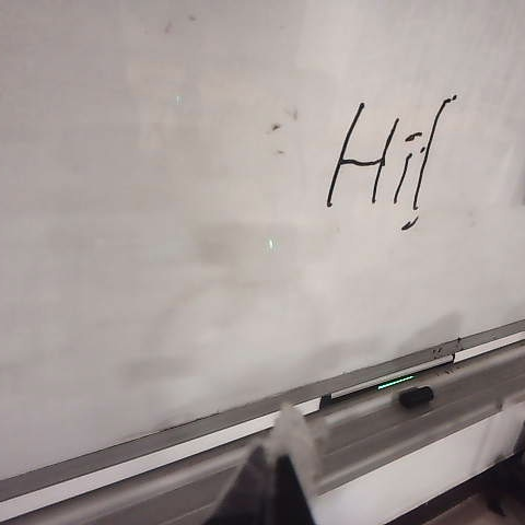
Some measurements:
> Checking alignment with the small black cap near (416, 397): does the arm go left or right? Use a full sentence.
Relative to the end effector, the small black cap near (416, 397) falls on the right.
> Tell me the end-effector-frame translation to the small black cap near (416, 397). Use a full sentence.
The fingertips will meet the small black cap near (416, 397) after a gripper-frame move of 108 mm to the right, 282 mm down and 310 mm forward.
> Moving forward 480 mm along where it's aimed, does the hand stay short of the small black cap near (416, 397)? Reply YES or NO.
NO.
